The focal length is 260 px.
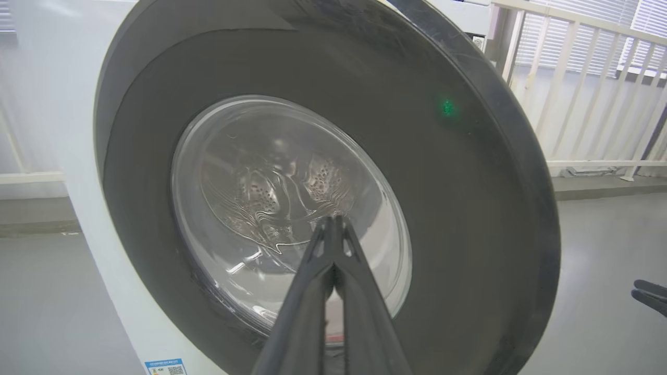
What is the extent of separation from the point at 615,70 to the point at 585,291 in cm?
154.3

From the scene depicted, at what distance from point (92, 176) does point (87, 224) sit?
8.6cm

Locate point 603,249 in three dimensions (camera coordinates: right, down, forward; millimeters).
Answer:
(1302, 241, 1168)

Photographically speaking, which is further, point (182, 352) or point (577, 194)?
point (577, 194)

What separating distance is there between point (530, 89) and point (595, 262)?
100.2 centimetres

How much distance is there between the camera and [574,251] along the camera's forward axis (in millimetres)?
1156

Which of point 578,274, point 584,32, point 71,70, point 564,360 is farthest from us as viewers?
point 584,32

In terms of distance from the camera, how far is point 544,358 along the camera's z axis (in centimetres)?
68.6

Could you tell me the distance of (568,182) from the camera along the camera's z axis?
167.2 centimetres

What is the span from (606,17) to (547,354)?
5.989 feet

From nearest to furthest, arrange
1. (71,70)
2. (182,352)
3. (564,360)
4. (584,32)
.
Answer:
(71,70), (182,352), (564,360), (584,32)

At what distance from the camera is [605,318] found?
805 millimetres

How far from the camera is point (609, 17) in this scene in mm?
1295

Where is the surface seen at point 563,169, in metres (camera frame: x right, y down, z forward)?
(1.580, -0.217, 1.704)

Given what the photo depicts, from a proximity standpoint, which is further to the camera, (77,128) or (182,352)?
(182,352)

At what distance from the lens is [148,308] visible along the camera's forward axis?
0.445 metres

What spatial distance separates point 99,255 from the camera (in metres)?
0.392

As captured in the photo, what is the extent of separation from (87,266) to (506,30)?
2.186m

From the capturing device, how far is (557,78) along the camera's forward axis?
4.744 ft

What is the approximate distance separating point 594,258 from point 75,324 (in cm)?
201.8

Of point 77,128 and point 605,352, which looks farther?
point 605,352

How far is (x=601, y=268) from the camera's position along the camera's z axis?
41.13 inches

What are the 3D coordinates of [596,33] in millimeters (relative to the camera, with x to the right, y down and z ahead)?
(1497, -964, 1345)
